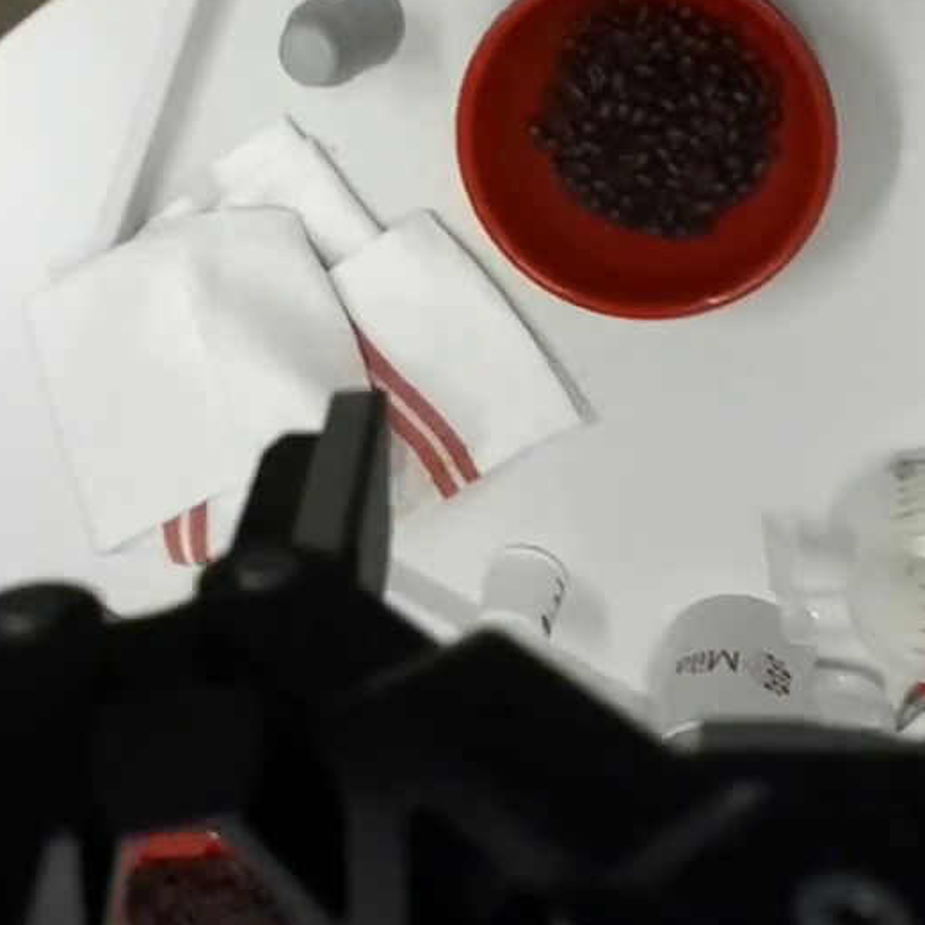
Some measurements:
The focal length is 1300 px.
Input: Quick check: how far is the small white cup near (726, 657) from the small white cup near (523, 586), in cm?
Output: Going straight from the small white cup near (726, 657) to the small white cup near (523, 586) covers 12.4 cm.
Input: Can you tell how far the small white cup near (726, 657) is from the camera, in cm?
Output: The distance from the camera to the small white cup near (726, 657) is 66.1 cm.
